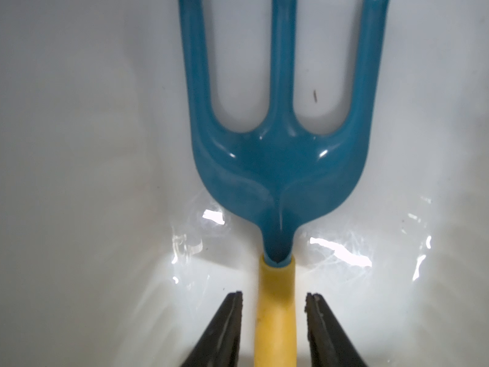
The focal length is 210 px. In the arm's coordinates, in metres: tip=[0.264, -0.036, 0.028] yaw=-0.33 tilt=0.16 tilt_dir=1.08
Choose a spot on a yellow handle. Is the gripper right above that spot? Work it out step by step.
Yellow handle: at (275, 339)
Spot straight below the gripper: (272, 289)
Offset right in the picture ≈ 0.000 m
Offset up in the picture ≈ -0.020 m
Picture right, in the arm's axes = (cos(yaw), sin(yaw)) = (cos(-0.33), sin(-0.33)) = (0.946, -0.324)
Picture up, in the arm's axes = (-sin(yaw), cos(yaw)) = (0.324, 0.946)
Move = offset right × picture right + offset up × picture up = 0.000 × (0.946, -0.324) + (-0.020) × (0.324, 0.946) = (-0.006, -0.019) m
Goal = tip + move = (0.264, -0.036) + (-0.006, -0.019) = (0.258, -0.055) m
Length of the move = √((-0.006)² + (-0.019)²) = 0.01992 m
Lined up (within 0.02 m)? 0.01992 < 0.02, so yes
